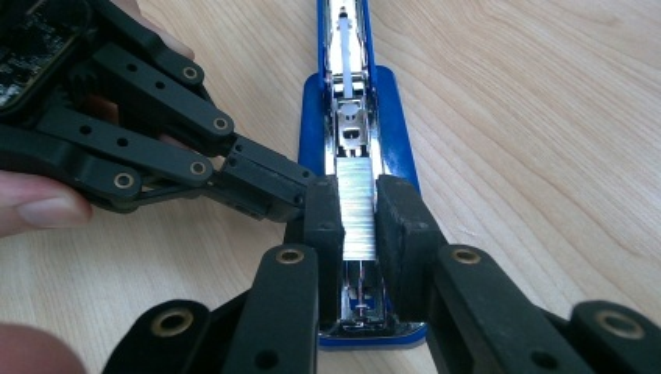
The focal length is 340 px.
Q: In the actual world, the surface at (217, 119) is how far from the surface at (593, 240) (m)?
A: 0.159
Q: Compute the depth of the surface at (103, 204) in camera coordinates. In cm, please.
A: 10.7
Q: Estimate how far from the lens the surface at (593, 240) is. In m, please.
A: 0.140
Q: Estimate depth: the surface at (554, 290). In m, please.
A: 0.135
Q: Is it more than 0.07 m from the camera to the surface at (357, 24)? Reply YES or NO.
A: YES
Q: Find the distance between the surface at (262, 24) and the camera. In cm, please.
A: 21.7
